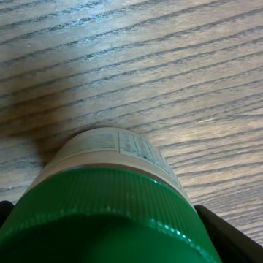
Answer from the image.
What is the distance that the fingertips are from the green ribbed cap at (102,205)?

Roughly 1.5 inches

